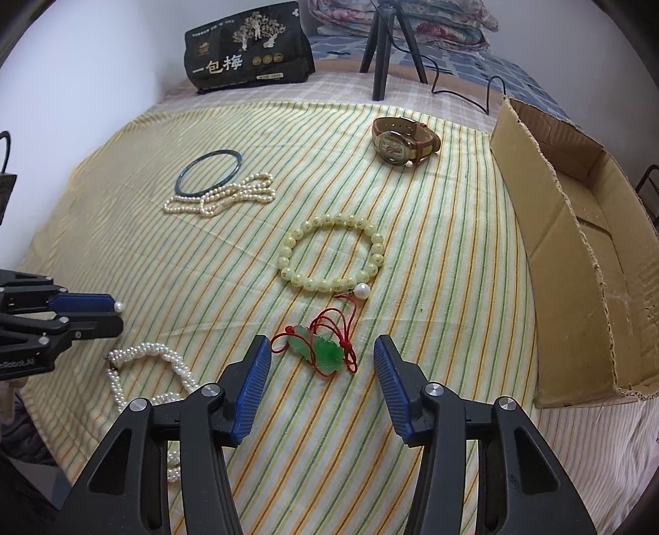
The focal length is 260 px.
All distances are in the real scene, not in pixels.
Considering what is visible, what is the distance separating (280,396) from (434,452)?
85 millimetres

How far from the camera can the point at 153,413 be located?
0.056m

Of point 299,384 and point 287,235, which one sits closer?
point 299,384

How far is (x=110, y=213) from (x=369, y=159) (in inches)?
10.97

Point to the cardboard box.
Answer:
(577, 265)

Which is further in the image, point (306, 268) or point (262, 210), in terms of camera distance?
point (262, 210)

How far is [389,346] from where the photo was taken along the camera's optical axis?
10.7cm

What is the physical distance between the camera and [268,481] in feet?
0.298

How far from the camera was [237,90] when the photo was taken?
34.0cm

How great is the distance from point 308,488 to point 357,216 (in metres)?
0.163

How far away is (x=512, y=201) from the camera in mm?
167

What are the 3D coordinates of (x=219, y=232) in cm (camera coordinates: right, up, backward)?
(-7.8, 2.5, -17.0)

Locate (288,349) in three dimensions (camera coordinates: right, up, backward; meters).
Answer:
(-0.021, -0.042, -0.127)

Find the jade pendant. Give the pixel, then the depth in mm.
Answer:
(323,352), 122 mm

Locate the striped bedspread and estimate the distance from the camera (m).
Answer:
[361, 442], 0.101 m

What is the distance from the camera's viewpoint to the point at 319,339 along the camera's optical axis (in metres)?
0.125

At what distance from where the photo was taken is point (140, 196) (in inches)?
8.16

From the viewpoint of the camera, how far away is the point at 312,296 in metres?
0.141

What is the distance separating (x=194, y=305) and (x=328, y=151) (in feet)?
0.541
